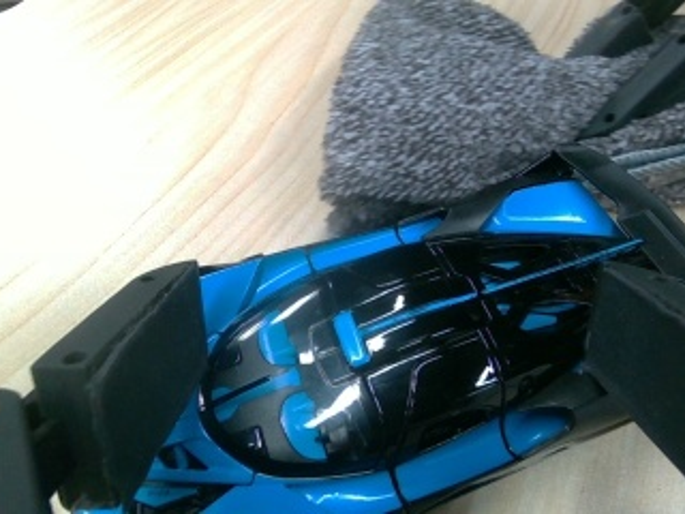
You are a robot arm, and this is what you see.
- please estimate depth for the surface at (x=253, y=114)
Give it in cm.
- 17.9cm
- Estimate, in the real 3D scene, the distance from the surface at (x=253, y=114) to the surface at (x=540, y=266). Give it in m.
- 0.122m
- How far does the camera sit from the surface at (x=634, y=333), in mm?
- 74mm
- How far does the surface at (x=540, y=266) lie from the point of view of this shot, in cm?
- 10.6cm
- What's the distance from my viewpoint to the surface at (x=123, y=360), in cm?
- 6.4cm
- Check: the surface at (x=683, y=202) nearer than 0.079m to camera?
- no
